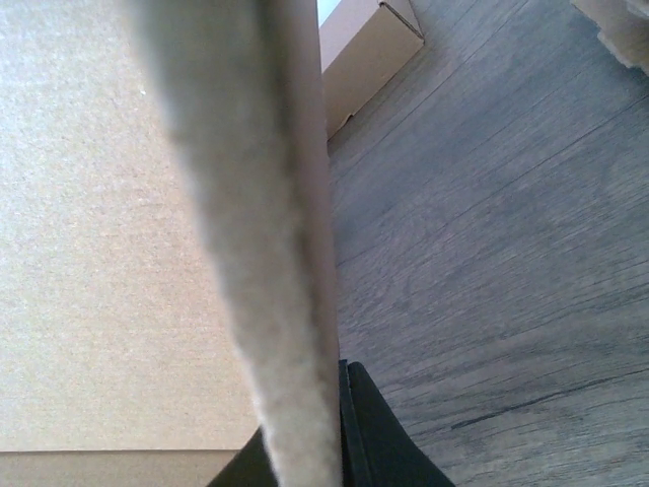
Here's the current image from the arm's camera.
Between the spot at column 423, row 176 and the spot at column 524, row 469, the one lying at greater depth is the spot at column 423, row 176.
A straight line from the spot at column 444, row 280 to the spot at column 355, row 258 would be 0.090 m long.
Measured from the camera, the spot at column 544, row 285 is 0.186 m away.
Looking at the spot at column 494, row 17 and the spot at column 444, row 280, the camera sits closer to the spot at column 444, row 280.
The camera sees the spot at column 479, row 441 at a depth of 0.183 m.
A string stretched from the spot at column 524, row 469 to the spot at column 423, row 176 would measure 0.185 m.
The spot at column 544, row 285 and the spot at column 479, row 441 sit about 0.079 m from each other.
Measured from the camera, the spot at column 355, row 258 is 0.309 m away.
